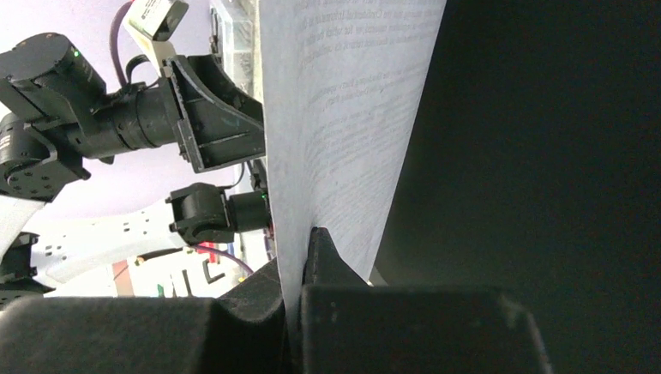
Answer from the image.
Estimate the true distance between pixel [28, 248] and pixel [627, 123]. -> Pixel [627, 123] lies at a distance from pixel [28, 248] of about 63.9 centimeters.
Which is more close to camera, pixel [627, 123] or pixel [30, 273]? -> In the depth comparison of pixel [627, 123] and pixel [30, 273], the closer one is pixel [627, 123].
For the log: distance between pixel [87, 191] and pixel [30, 273]? -> The Euclidean distance from pixel [87, 191] to pixel [30, 273] measures 33.3 centimeters.
In terms of distance to the camera, which is greater: pixel [95, 372] or pixel [607, 224]? -> Of the two, pixel [95, 372] and pixel [607, 224], the farther is pixel [607, 224].
